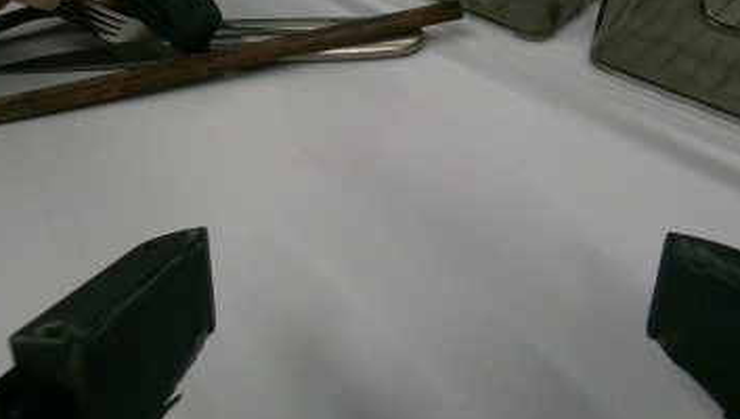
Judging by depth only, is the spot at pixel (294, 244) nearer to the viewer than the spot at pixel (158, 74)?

Yep.

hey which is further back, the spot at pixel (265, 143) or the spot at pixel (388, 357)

spot at pixel (265, 143)

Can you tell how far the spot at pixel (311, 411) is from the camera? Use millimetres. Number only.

121

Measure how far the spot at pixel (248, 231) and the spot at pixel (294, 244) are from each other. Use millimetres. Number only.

18

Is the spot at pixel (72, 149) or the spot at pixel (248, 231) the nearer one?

spot at pixel (248, 231)

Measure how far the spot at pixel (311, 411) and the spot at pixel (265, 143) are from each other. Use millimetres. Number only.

107

